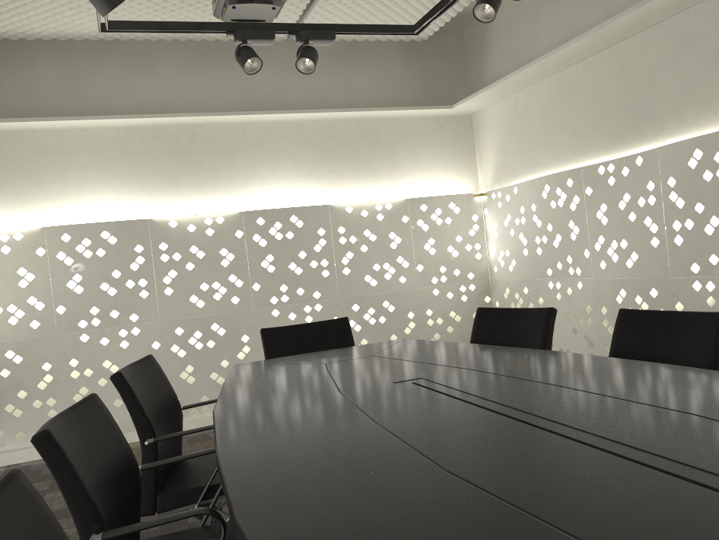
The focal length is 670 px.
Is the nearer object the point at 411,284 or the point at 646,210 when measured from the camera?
the point at 646,210

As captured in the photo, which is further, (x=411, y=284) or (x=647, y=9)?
(x=411, y=284)

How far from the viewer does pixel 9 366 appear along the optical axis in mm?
3992

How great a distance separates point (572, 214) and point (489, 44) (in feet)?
5.10

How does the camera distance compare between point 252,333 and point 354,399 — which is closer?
point 354,399

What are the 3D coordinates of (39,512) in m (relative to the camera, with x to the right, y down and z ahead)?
(-0.48, 0.36, 1.02)

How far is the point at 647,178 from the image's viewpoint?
3.44 metres

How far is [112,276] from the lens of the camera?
13.8ft

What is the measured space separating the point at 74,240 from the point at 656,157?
332 centimetres

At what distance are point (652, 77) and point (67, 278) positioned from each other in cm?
349

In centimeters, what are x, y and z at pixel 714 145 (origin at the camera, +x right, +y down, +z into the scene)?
(159, -55, 300)

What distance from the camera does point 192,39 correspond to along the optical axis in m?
4.51

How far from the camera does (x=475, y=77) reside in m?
5.06

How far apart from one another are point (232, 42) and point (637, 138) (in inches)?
106

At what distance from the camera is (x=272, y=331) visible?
3.02m

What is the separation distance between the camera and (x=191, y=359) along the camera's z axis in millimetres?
4336

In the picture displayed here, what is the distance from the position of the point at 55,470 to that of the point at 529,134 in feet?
12.6

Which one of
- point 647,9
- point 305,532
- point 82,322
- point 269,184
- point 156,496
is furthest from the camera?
point 269,184

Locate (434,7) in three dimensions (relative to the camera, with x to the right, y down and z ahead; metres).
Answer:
(0.33, -1.17, 3.01)

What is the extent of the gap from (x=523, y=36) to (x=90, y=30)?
268 centimetres

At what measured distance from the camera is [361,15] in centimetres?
413

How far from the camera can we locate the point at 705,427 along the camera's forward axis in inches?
46.9

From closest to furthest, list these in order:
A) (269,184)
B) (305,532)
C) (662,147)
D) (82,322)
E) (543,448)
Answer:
(305,532), (543,448), (662,147), (82,322), (269,184)
